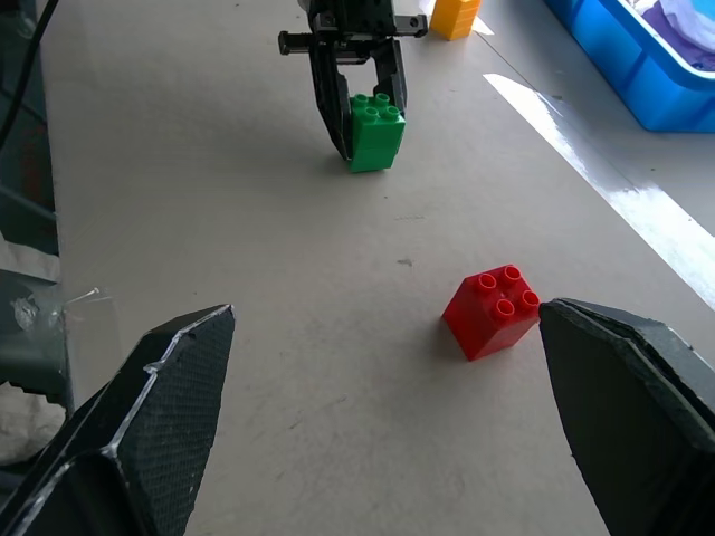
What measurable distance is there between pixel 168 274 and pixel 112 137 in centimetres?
12.0

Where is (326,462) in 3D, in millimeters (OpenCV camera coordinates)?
(-11, 83, 187)

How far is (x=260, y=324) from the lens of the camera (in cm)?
22.2

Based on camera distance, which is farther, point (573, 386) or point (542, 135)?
point (542, 135)

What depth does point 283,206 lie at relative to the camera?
0.889 feet

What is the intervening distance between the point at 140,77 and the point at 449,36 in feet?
0.91

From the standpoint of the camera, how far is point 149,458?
0.206ft

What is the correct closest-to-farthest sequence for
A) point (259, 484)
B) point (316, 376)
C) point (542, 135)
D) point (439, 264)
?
point (259, 484), point (316, 376), point (439, 264), point (542, 135)

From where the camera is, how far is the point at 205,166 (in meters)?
0.28

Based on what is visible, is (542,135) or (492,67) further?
(492,67)

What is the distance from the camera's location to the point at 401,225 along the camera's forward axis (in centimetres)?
27.5

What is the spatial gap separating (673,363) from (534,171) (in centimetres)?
28.6

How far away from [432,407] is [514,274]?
0.250 feet

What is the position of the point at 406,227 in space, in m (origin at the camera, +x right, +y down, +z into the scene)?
(0.033, -0.026, 0.274)

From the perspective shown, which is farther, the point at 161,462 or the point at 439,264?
the point at 439,264

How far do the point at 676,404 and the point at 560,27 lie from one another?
0.52m

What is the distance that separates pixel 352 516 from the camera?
0.576 ft

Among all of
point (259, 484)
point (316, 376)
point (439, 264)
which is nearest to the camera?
point (259, 484)

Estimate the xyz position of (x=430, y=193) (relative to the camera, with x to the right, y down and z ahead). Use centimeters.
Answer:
(5.2, -5.0, 29.5)

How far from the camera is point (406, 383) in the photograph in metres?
0.21

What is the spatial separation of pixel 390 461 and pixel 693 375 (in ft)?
0.48

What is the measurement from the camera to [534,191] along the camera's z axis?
0.31 meters

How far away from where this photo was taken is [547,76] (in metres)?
0.40
